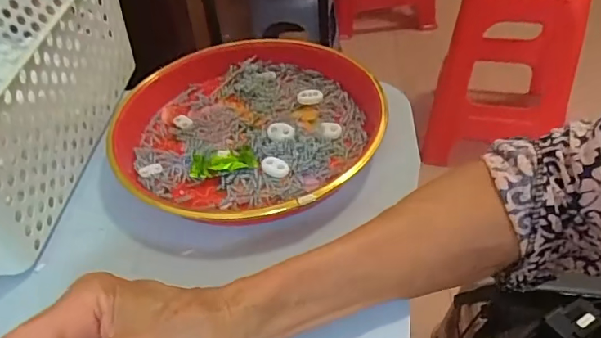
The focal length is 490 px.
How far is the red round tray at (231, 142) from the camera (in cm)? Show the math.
Endpoints: (106, 150), (388, 114)
Real span ≈ 23.4 cm
Apparent span = sqrt((388 - 106)^2 + (150 - 114)^2) = 284 px
Distance = focal length * real span / apparent span = 490 * 23.4 / 284 = 40.4 cm
